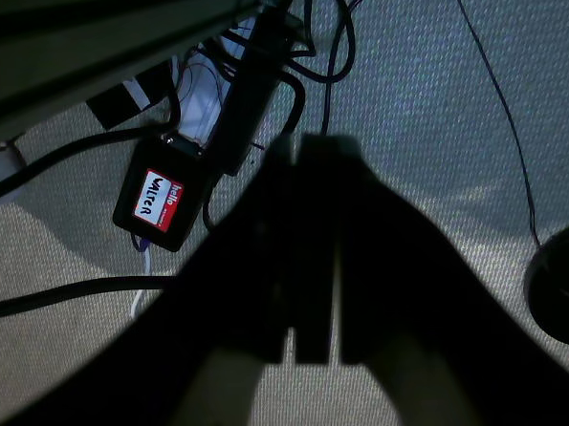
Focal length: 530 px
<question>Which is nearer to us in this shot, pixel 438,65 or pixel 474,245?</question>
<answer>Pixel 438,65</answer>
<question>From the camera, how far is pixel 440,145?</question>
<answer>63.8cm</answer>
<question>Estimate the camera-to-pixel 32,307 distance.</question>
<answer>81.6cm</answer>
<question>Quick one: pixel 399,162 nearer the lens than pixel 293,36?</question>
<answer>No</answer>
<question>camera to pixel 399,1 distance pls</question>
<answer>56.6cm</answer>
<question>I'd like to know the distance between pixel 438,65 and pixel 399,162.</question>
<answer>12.8cm</answer>
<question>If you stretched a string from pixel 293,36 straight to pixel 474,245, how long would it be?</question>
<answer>36.7cm</answer>
